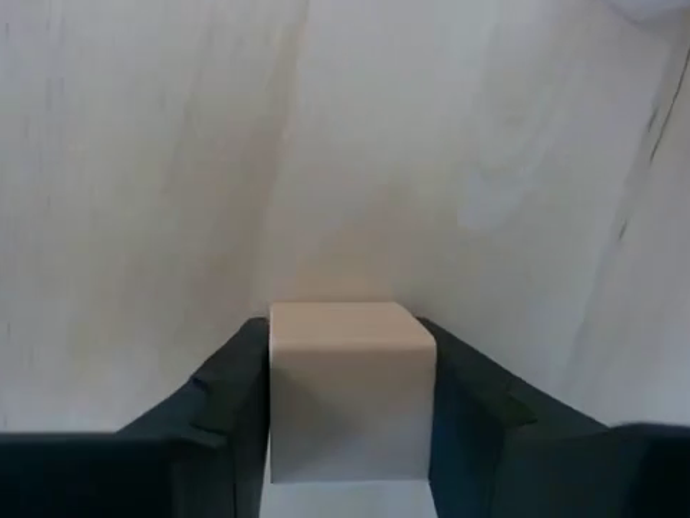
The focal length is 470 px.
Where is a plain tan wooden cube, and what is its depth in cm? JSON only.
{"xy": [351, 347], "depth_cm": 8.4}
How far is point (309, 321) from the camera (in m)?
0.096
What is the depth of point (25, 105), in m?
0.095
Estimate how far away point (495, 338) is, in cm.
12.1
